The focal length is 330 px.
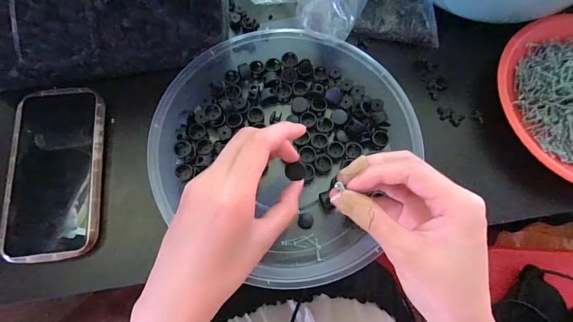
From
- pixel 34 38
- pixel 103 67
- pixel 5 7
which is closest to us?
pixel 5 7

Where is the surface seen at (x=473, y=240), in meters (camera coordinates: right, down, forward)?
(0.110, 0.047, 0.193)

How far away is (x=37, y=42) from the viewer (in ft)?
0.903

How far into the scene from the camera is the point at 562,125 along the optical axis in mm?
319

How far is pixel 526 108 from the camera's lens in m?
0.332

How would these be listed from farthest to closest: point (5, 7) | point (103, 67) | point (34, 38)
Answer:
point (103, 67), point (34, 38), point (5, 7)

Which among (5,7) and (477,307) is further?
(5,7)

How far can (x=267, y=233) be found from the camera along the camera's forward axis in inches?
8.92

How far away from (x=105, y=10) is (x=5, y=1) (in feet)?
0.201

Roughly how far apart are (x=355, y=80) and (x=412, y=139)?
8.9 cm

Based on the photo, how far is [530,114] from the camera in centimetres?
33.2

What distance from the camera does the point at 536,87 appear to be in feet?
1.079

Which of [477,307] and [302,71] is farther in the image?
[302,71]

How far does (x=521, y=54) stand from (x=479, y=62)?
0.126ft

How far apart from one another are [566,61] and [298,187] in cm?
30.5

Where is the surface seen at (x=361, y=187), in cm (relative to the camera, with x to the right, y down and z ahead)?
(4.9, 1.7, 21.6)

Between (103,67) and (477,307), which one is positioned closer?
(477,307)

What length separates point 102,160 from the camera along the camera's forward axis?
1.032 feet

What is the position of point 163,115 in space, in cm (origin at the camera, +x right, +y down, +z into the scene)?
(-11.1, -4.1, 29.4)

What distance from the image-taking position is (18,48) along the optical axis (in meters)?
0.278

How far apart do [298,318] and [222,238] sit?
30.7 centimetres

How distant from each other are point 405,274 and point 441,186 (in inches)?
2.38

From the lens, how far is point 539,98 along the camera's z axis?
0.328 metres
